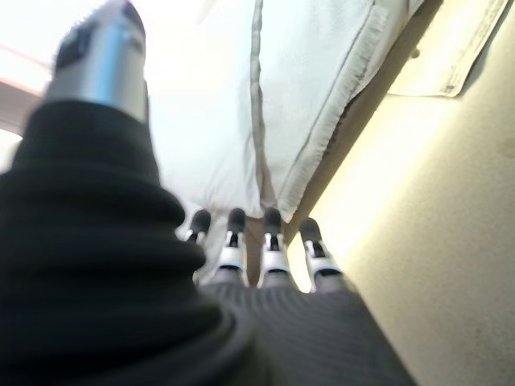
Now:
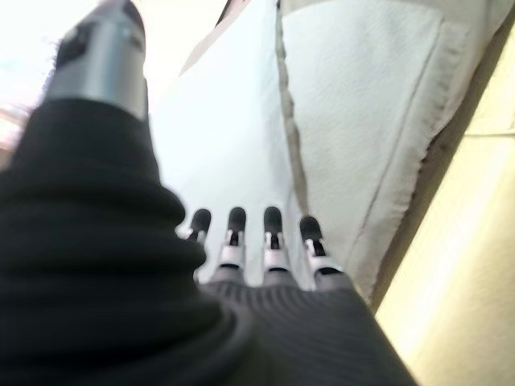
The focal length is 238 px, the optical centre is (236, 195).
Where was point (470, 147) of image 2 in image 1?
[409, 106]
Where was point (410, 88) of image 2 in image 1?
[339, 61]
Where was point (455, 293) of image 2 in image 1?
[369, 214]
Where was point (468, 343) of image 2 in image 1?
[369, 247]
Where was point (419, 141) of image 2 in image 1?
[340, 101]
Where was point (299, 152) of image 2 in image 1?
[261, 108]
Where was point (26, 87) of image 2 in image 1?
[52, 33]
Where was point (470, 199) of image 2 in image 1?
[397, 148]
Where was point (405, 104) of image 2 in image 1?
[335, 73]
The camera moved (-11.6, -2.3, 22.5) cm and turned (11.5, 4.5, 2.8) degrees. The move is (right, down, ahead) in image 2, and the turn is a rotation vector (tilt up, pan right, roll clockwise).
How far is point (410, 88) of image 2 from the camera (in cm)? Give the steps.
In image 1: (339, 61)
Lens distortion: small
Corrected for the turn = (339, 61) rotated by (-11.5, -4.5, -2.8) degrees = (305, 117)
Shift in x = 305 - 410 = -105 px
Pixels from centre = 305 - 236 = 69 px
Depth = (focal length × move right - pixels from centre × move ahead) / shift = (238 × (-11.6) - 69 × 22.5) / (-105) = (-2760.8 - 1552.5) / (-105) = -4313.3 / (-105) = 41.1 cm
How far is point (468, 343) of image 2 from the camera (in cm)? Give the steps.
In image 1: (369, 247)
Lens distortion: too large to triangulate
Depth ≈ 45.8 cm
